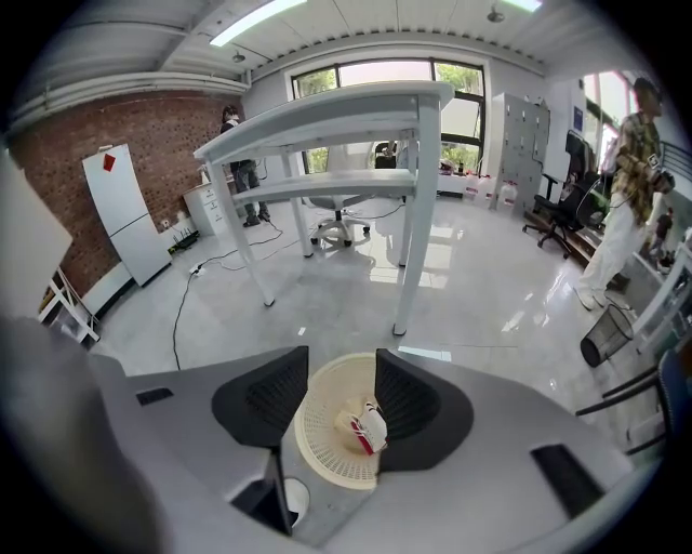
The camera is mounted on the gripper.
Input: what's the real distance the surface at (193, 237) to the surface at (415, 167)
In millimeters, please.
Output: 2961 mm
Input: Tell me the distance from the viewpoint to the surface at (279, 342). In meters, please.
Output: 0.664 m
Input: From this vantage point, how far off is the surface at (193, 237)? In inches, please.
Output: 78.4 in
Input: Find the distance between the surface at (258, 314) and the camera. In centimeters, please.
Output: 80.3 cm
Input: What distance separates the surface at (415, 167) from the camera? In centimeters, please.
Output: 63.8 cm
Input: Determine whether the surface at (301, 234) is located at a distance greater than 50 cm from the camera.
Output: yep
